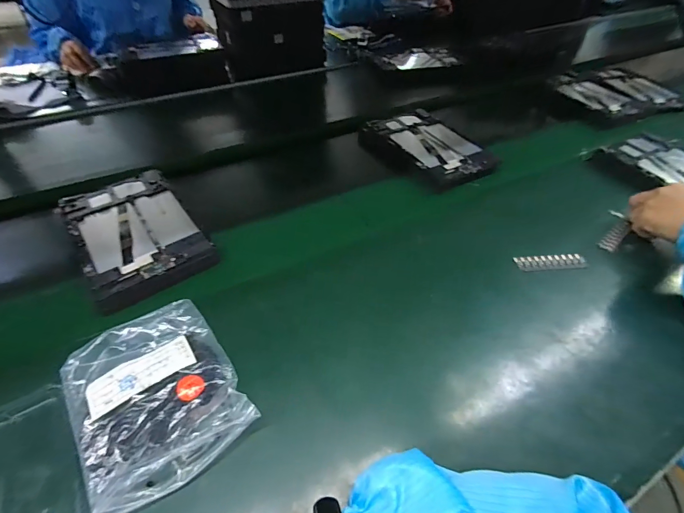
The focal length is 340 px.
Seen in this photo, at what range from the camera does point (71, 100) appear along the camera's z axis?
851mm

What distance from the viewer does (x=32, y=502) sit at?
0.289m

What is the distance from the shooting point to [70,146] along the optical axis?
836mm

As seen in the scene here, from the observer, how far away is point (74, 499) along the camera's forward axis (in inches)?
11.43

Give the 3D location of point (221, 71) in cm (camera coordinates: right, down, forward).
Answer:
(-31.5, -48.5, 90.0)

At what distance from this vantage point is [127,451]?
31.0 centimetres

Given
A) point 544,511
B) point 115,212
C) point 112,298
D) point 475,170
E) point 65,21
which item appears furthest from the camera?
point 65,21

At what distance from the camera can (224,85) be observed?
3.025ft

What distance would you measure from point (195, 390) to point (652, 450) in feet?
1.440

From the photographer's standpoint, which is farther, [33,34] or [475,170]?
[33,34]

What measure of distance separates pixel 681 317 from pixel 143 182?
0.772 m

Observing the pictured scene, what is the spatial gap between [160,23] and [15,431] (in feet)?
4.204

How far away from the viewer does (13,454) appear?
31.2 cm

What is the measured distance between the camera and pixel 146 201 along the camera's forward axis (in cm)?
53.7

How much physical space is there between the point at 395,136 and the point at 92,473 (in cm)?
65.7

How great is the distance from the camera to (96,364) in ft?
1.147

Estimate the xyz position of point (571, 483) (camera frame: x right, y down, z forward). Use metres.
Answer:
(0.167, 0.164, 0.249)

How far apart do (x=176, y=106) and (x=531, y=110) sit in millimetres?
1056

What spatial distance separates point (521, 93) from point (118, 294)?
48.35 inches

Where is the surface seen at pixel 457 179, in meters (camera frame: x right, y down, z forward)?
(0.197, -0.133, 0.589)

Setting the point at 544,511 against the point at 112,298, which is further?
the point at 112,298

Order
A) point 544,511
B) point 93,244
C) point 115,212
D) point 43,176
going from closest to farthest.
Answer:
1. point 544,511
2. point 93,244
3. point 115,212
4. point 43,176

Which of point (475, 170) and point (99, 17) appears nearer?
point (475, 170)
